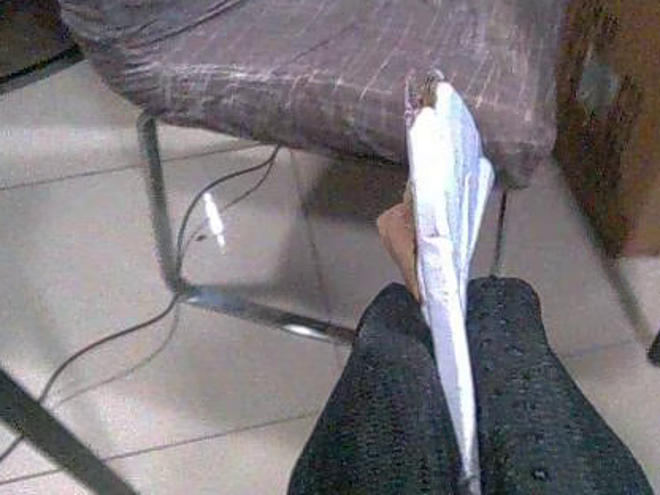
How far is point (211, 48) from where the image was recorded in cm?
68.6

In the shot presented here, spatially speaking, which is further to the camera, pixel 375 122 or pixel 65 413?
pixel 65 413

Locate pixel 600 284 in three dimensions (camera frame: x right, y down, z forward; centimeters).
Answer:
(42.1, 5.8, 97.2)

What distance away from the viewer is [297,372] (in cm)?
91.5

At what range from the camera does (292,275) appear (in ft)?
3.370

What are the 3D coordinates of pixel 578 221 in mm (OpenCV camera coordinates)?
(418, -44, 1058)

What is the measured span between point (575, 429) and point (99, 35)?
2.263 ft

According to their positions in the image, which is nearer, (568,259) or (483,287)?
(483,287)

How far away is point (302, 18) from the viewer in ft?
2.333

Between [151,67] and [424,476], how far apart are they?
68.2cm

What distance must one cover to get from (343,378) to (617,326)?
3.121ft

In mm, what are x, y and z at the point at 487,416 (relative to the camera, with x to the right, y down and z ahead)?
(16, 17, 65)

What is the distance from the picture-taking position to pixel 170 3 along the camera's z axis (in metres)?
0.719

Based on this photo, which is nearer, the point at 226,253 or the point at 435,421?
the point at 435,421

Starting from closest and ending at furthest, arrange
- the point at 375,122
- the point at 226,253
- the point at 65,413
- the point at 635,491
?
1. the point at 635,491
2. the point at 375,122
3. the point at 65,413
4. the point at 226,253

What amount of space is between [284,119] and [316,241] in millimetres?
437

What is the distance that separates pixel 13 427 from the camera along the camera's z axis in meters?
0.594

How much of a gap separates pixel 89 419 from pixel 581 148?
2.798 feet

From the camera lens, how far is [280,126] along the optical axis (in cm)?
65.6

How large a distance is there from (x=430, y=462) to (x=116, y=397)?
0.921m

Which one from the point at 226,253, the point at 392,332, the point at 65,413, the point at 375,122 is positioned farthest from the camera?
the point at 226,253

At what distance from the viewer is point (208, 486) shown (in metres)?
0.824

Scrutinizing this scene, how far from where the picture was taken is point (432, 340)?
3.02 inches
